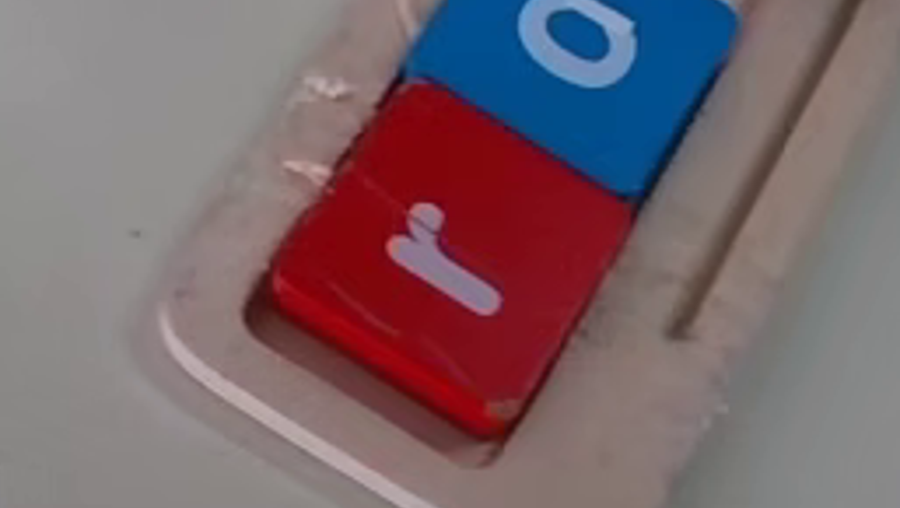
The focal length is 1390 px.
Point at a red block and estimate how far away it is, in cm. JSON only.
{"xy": [450, 257], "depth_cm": 15.1}
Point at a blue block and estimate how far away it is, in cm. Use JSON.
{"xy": [583, 43], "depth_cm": 16.1}
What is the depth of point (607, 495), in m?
0.15
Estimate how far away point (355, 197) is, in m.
0.15
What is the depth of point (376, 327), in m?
0.15
